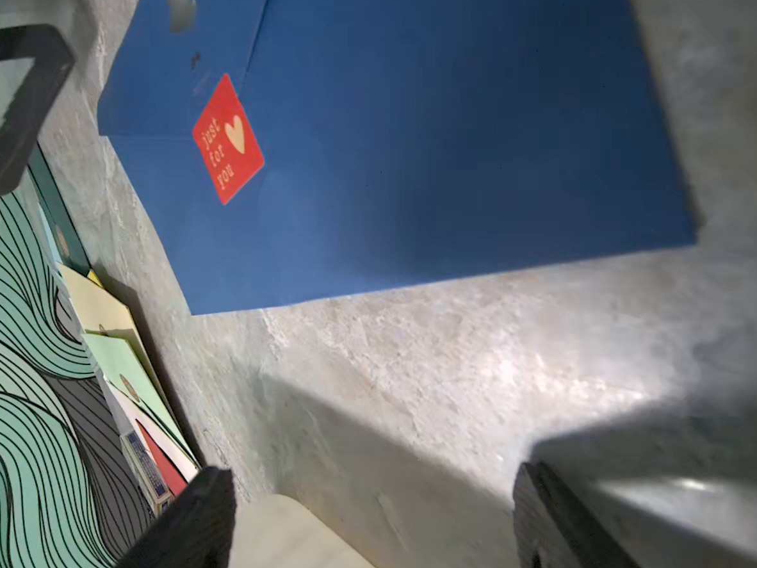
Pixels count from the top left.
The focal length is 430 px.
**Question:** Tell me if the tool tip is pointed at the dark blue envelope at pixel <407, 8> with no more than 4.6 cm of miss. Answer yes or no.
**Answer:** no

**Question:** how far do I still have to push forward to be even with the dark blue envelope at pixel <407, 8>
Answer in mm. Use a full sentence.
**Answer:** The axial distance from the jaws to the dark blue envelope at pixel <407, 8> is 23 mm.

